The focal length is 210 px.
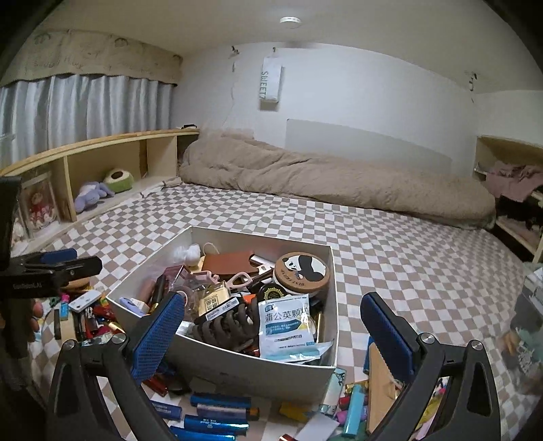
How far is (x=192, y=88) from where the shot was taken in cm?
115.3

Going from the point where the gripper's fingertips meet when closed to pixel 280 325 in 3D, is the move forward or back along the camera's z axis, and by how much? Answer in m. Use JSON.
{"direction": "forward", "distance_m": 0.106}

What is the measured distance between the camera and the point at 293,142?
3.965 ft

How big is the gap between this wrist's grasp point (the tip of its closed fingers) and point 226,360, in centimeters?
12.4

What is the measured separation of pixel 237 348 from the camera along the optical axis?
0.203m

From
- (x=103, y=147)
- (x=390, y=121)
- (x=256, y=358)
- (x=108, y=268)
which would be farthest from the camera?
(x=390, y=121)

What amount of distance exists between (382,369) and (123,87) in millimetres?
1544

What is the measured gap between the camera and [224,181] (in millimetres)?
1036

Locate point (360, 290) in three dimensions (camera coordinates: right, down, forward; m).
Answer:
(0.200, 0.132, 0.442)

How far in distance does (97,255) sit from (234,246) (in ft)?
1.339

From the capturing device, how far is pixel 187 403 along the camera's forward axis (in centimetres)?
19.3

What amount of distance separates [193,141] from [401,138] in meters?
1.339

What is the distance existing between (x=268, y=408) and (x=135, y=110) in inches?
57.96

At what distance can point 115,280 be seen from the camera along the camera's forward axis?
379 millimetres

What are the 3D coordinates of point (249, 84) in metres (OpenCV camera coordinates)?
(-0.156, -0.954, 1.093)

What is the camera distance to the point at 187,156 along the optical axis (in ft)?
3.555

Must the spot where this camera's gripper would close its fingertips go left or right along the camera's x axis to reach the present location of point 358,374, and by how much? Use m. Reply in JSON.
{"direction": "right", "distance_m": 0.130}

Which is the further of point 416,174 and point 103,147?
point 416,174

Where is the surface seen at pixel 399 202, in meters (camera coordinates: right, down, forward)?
(0.607, -0.147, 0.869)

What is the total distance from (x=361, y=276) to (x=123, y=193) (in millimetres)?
1016

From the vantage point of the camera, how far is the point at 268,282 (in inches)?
14.26

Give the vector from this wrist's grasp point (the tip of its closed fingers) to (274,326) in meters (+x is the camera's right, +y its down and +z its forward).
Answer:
(0.000, 0.076, 0.107)

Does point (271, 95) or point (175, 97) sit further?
point (175, 97)

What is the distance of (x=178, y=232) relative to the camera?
2.062 feet

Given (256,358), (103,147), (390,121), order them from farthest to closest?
(390,121)
(103,147)
(256,358)

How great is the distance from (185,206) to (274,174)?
473 millimetres

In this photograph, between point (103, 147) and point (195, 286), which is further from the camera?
point (103, 147)
